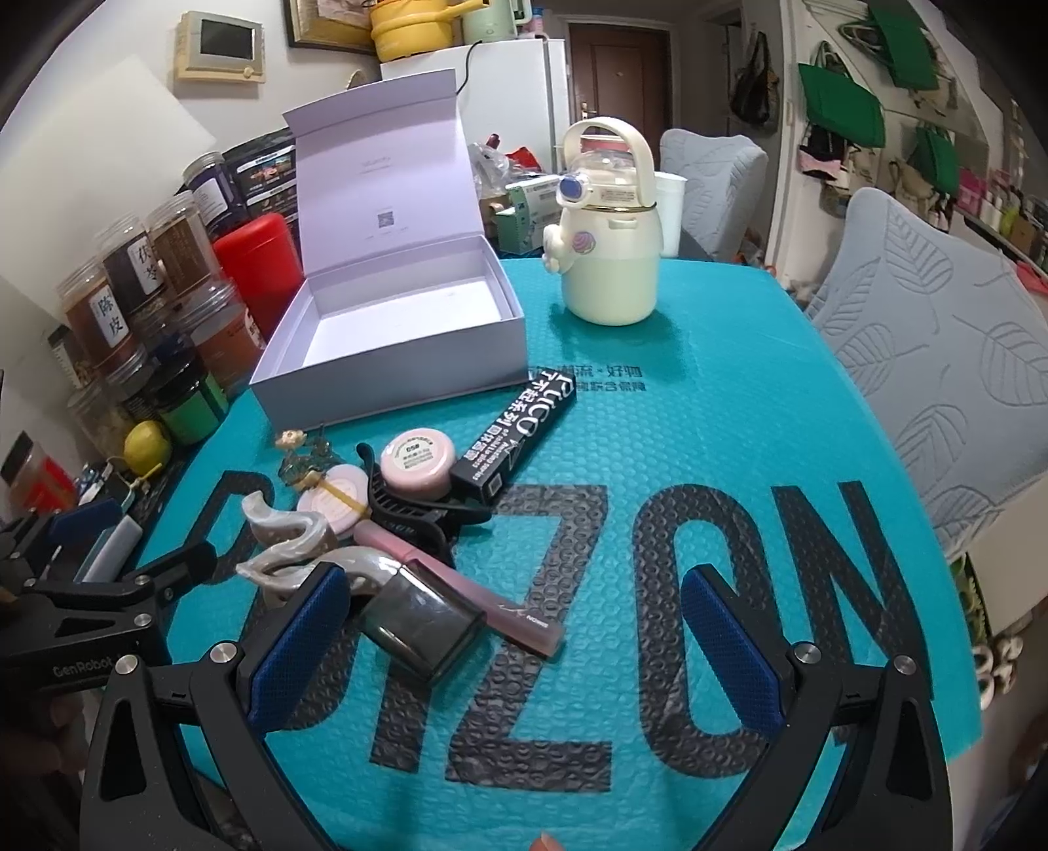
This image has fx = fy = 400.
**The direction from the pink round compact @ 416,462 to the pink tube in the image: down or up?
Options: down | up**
down

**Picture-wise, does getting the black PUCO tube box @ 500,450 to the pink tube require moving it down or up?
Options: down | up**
down

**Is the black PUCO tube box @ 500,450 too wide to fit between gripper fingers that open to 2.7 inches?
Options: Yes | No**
No

